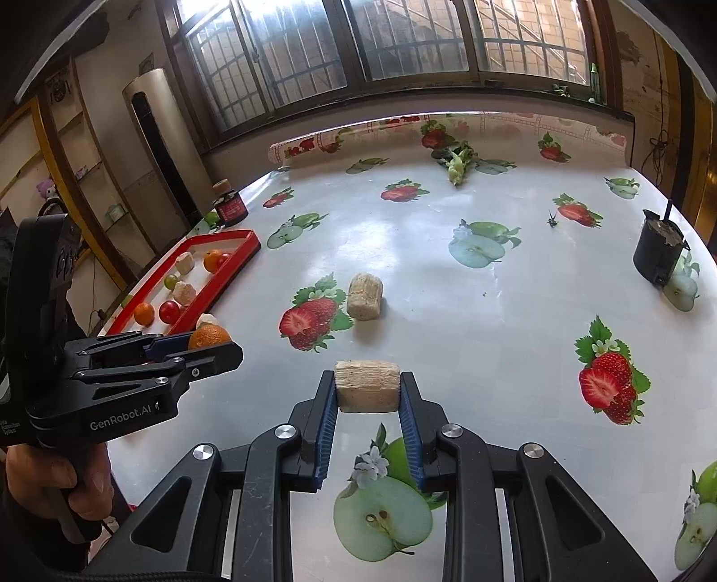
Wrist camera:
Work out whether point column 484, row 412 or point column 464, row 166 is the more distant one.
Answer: Point column 464, row 166
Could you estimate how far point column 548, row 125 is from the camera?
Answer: 389 millimetres
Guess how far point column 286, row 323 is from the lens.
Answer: 256 millimetres
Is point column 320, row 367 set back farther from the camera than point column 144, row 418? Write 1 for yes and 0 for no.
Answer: 1
